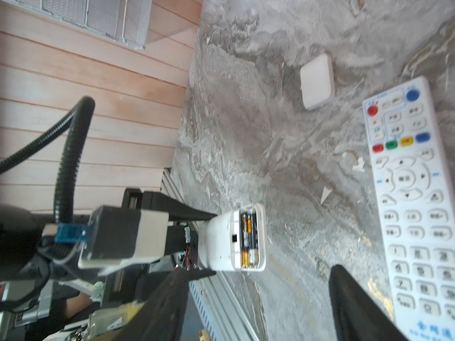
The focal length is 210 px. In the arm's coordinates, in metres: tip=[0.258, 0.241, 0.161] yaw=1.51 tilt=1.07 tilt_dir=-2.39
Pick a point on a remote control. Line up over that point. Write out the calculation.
Remote control: pixel (435, 298)
Going straight down, the gripper lands at: (381, 241)
Gap right in the image ~ 0.031 m
Gap up in the image ~ -0.029 m
Image right, in the arm's axes = (cos(yaw), sin(yaw)) = (cos(1.51), sin(1.51)) = (0.061, 0.998)
Image up, in the arm's axes = (-sin(yaw), cos(yaw)) = (-0.998, 0.061)
Move = gap right * image right + gap up * image up = 0.031 * (0.061, 0.998) + (-0.029) * (-0.998, 0.061) = (0.031, 0.029) m
Target = tip + move = (0.258, 0.241) + (0.031, 0.029) = (0.289, 0.270) m
Length of the move = sqrt(0.031**2 + 0.029**2) = 0.042 m
Lined up before moving (within 0.02 m)? 0.042 >= 0.02, so no
